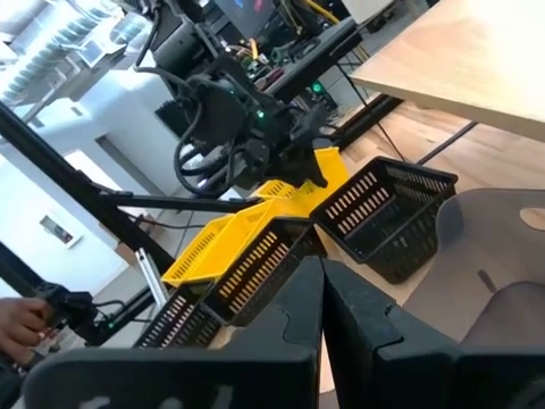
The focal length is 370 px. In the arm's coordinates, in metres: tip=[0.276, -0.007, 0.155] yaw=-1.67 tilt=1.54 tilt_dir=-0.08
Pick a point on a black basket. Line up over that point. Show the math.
Black basket: at (376, 215)
Where the gripper would land: below the image
Offset right in the image ≈ -0.004 m
Offset up in the image ≈ 0.328 m
Image right, in the arm's axes = (cos(yaw), sin(yaw)) = (cos(-1.67), sin(-1.67)) = (-0.099, -0.995)
Image up, in the arm's axes = (-sin(yaw), cos(yaw)) = (0.995, -0.099)
Move = offset right · image right + offset up · image up = -0.004 · (-0.099, -0.995) + 0.328 · (0.995, -0.099) = (0.327, -0.028) m
Goal = tip + move = (0.276, -0.007) + (0.327, -0.028) = (0.603, -0.035) m
Distance to move = √(0.327² + (-0.028)²) = 0.328 m
Lined up to begin with (within 0.02 m)? 0.328 ≥ 0.02, so no
